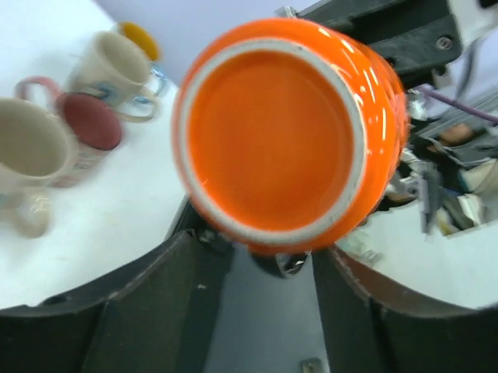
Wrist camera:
To reach the horizontal middle of the picture, the cream mug at (37, 144) must slide right.
In camera directions, the cream mug at (37, 144) must be moved to the pink mug at (92, 121) by 28 millimetres to the right, 44 millimetres up and 71 millimetres forward.
